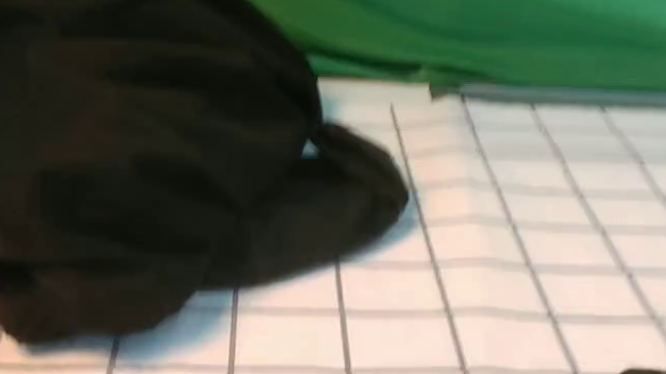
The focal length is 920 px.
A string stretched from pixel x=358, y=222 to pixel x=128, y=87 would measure 12.7 centimeters.
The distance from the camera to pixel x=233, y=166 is 42.1 centimeters.
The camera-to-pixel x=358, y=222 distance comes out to 45.3 centimeters.
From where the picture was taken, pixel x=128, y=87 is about 41.4 centimeters away.
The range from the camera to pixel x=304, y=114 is 49.9 centimeters.
